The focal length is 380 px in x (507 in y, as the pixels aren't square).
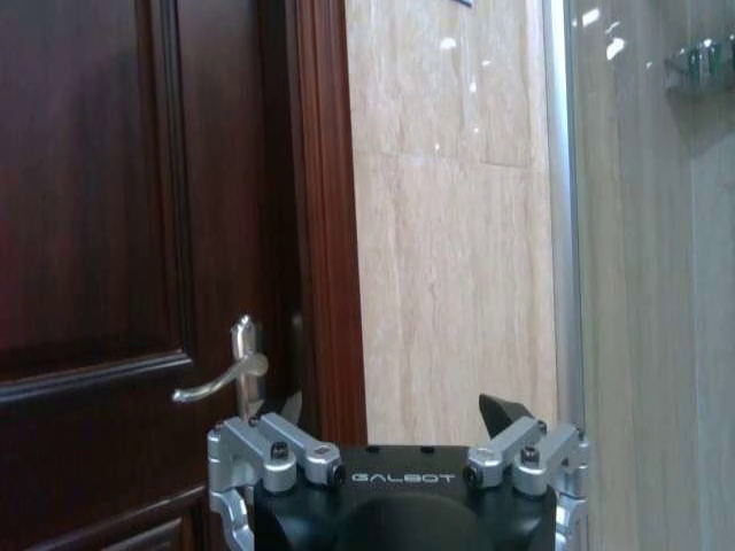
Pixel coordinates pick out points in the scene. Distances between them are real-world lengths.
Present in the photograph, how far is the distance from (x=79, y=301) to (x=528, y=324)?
0.715 metres

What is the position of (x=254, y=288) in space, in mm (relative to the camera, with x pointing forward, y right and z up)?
(539, -169, -12)

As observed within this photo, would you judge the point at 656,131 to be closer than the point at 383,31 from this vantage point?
No

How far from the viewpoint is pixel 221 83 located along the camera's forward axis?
1.691 ft

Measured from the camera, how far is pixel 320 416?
47.8cm

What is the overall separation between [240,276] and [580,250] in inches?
26.13

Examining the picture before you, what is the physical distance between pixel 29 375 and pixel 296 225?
0.326 metres

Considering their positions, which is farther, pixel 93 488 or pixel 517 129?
pixel 517 129

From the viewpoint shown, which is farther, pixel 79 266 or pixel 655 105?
pixel 655 105

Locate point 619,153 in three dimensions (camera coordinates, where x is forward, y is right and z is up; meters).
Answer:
(0.928, 0.622, 0.233)

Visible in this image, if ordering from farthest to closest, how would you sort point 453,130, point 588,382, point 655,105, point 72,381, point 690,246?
point 690,246
point 655,105
point 588,382
point 453,130
point 72,381

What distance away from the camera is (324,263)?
1.569ft

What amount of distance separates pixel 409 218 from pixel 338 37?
21.3 centimetres

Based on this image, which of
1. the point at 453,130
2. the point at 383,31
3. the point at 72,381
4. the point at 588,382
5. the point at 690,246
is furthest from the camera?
the point at 690,246

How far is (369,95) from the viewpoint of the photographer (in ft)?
1.758

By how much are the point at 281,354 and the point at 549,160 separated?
61.1 centimetres

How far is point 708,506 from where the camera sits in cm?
122.1

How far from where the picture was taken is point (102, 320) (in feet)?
1.485

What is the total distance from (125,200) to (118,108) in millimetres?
85

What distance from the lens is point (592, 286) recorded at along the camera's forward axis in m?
0.808

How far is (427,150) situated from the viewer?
0.591 metres

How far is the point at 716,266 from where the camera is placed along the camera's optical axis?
3.944 feet

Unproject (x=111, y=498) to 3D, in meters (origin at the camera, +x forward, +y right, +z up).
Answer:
(0.456, -0.320, -0.205)
